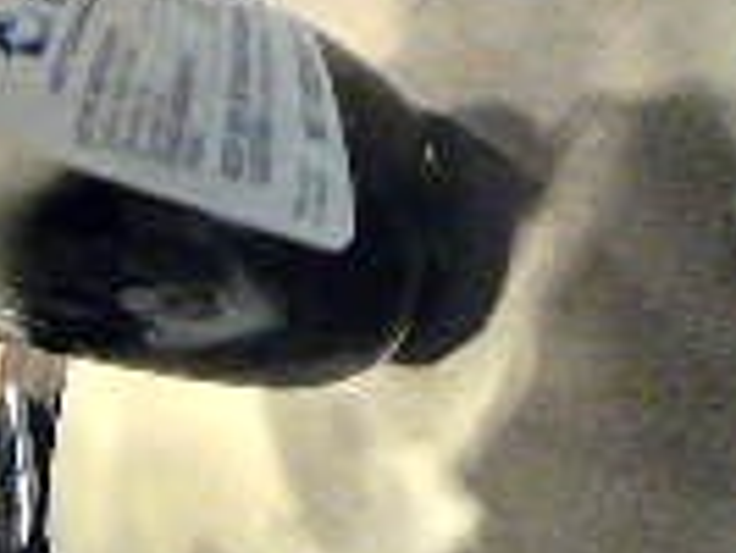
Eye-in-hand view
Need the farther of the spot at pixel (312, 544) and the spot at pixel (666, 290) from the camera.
The spot at pixel (312, 544).
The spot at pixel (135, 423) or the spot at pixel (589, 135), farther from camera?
The spot at pixel (135, 423).
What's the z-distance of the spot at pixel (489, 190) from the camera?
~0.082 meters.
